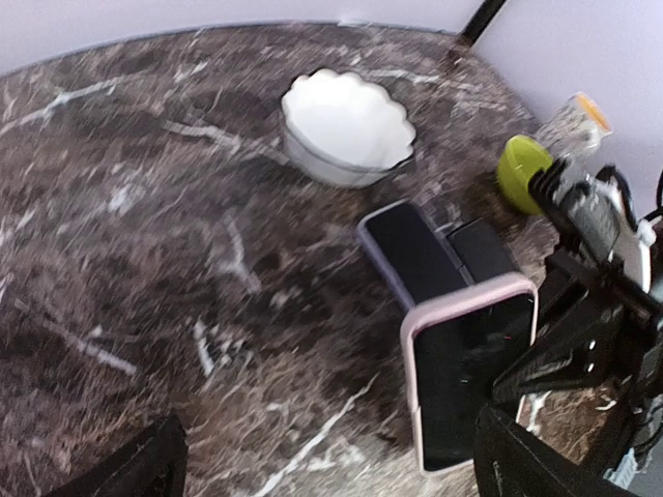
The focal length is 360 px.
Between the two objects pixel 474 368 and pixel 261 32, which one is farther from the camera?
pixel 261 32

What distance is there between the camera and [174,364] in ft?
0.75

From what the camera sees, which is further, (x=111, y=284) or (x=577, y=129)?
(x=577, y=129)

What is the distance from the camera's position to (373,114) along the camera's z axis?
1.205 feet

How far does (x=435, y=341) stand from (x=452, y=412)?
0.200 ft

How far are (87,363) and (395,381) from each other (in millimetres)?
238

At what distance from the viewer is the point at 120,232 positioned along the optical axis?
25.4cm

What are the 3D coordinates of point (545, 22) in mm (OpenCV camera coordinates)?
(464, -475, 535)

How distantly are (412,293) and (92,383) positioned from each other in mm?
264

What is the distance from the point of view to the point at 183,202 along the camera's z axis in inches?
11.16

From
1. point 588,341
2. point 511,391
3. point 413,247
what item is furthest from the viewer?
point 413,247

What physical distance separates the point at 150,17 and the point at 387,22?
431 millimetres

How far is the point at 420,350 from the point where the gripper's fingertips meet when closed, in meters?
0.08

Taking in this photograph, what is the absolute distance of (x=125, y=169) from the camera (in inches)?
10.95

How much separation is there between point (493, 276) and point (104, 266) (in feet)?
1.18

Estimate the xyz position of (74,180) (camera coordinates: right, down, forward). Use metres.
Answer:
(-0.220, -0.061, 0.258)

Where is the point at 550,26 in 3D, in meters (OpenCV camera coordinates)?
(0.471, -0.463, 0.529)

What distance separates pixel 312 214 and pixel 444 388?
19.4 cm

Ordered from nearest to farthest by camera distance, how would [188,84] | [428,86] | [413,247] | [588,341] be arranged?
1. [588,341]
2. [413,247]
3. [188,84]
4. [428,86]

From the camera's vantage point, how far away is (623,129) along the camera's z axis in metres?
0.48

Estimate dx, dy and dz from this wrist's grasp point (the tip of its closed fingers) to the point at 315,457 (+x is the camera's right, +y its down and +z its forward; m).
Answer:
(-0.008, 0.097, 0.137)

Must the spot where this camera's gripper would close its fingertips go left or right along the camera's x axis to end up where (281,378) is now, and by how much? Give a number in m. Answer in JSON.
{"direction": "left", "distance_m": 0.033}

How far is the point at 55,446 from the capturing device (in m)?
0.17

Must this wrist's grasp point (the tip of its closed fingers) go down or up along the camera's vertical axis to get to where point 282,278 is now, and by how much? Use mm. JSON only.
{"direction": "up", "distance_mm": 32}

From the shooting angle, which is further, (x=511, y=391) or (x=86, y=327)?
(x=86, y=327)

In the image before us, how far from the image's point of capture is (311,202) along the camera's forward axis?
322 mm

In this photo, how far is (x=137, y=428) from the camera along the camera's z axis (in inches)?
7.89
